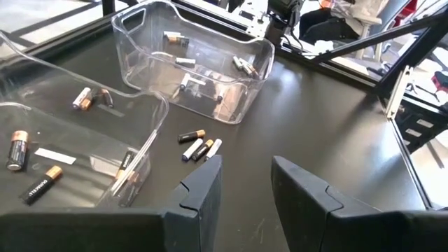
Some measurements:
- Would a left-to-right scan of this photo reach the white cylindrical battery located at (189,152) before the dark copper-tipped battery located at (19,139)?
= no
- Using column numbers that increase to the right, is the column of the white cylindrical battery located at (189,152) the bigger number compared with the dark copper-tipped battery located at (19,139)?
= yes
